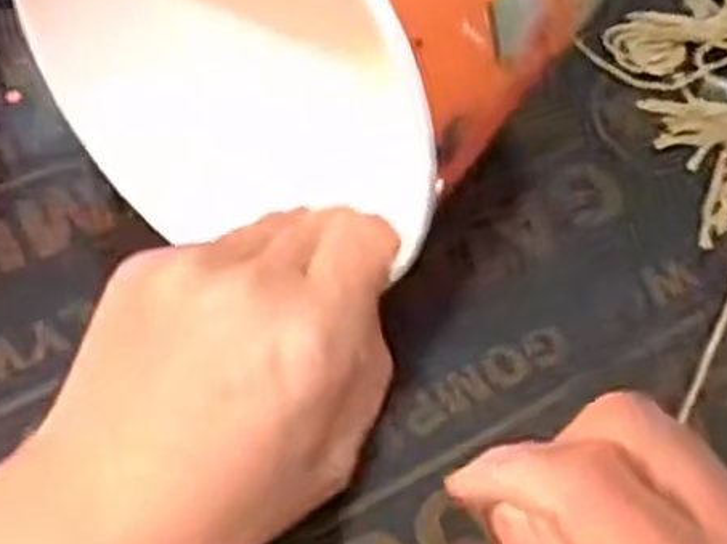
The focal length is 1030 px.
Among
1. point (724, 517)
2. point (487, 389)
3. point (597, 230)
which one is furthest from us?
point (597, 230)

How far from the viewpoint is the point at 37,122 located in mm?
393

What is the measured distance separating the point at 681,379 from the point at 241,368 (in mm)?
159

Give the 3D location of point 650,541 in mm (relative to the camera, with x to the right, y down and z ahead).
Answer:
(64, 60, 235)

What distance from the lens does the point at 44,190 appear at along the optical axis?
37.7 cm

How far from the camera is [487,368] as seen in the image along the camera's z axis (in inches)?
13.85

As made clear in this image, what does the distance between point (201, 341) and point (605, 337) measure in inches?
6.14

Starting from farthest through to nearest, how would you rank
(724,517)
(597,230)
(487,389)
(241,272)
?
(597,230) > (487,389) > (241,272) > (724,517)

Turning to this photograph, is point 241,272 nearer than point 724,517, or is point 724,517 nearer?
point 724,517

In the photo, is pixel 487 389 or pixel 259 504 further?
pixel 487 389

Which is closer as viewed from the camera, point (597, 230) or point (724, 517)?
point (724, 517)

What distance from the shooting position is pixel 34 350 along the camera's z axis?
0.346 m

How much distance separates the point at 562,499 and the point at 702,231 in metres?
0.171

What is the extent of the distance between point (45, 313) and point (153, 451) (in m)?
0.111

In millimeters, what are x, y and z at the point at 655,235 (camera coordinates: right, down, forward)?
(110, -14, 389)

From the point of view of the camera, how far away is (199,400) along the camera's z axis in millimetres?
261

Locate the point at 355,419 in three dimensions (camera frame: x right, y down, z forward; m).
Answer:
(-0.002, 0.041, 0.288)

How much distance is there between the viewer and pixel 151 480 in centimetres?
25.9

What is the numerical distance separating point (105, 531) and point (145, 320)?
54mm

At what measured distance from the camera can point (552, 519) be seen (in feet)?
0.816

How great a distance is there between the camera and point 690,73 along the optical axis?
41.7cm

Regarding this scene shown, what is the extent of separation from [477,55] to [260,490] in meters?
0.127

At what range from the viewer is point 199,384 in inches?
10.31
